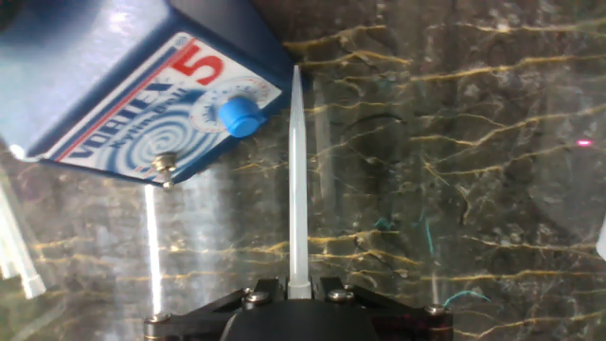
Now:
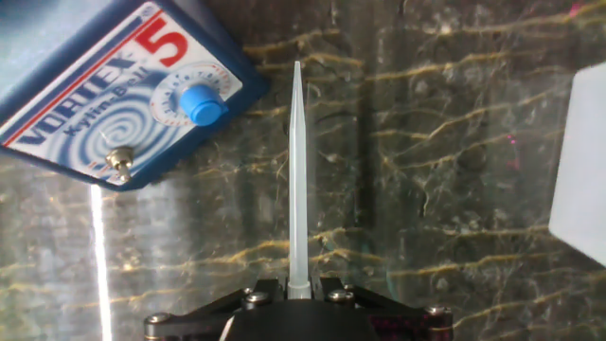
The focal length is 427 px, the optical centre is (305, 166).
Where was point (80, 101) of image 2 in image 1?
[123, 121]
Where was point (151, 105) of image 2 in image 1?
[191, 118]
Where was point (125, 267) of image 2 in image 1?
[172, 248]
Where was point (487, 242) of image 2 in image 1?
[527, 256]
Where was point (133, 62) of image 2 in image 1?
[170, 85]
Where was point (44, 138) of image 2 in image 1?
[91, 152]
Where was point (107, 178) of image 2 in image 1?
[153, 178]
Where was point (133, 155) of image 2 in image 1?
[176, 159]
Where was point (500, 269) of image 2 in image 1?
[538, 284]
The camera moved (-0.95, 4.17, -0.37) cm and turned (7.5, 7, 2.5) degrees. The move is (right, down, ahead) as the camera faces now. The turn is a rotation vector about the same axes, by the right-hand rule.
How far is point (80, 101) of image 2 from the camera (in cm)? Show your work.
In image 1: (123, 121)
Lens distortion: small
With the camera's turn undone = (123, 121) rotated by (-7.5, -7, -2.5) degrees = (58, 186)
Disparity in y = 186 - 101 = 85 px
Pixels from centre = 186 - 166 = 20 px
Depth = (focal length * move down - pixels from centre * move ahead) / disparity = (427 * 4.17 - 20 * (-0.37)) / 85 = (1780.59 - (-7.4)) / 85 = 1787.99 / 85 = 21.0 cm
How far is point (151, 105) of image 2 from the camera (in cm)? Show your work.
In image 1: (191, 118)
Lens distortion: small
With the camera's turn undone = (191, 118) rotated by (-7.5, -7, -2.5) degrees = (133, 180)
Disparity in y = 180 - 105 = 75 px
Pixels from centre = 180 - 166 = 14 px
Depth = (focal length * move down - pixels from centre * move ahead) / disparity = (427 * 4.17 - 14 * (-0.37)) / 75 = (1780.59 - (-5.18)) / 75 = 1785.77 / 75 = 23.8 cm
